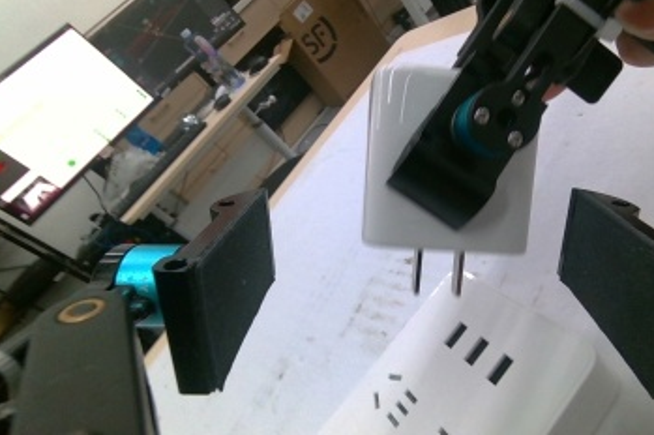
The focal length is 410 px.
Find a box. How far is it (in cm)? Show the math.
Location: (332, 29)
Opposite edges: (297, 68), (364, 11)
Size in the image = √((364 − 297)² + (68 − 11)²) = 88 px
True size ≈ 56.0 cm
Distance from the camera = focal length × true size ÷ size in the image = 410 × 56.0 ÷ 88 = 260.9 cm
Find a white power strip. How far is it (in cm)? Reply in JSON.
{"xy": [480, 372], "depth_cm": 17.1}
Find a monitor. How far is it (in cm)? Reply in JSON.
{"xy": [64, 102], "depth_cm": 138.8}
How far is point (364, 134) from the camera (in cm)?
47.8
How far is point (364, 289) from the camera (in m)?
0.298
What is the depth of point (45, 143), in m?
1.360
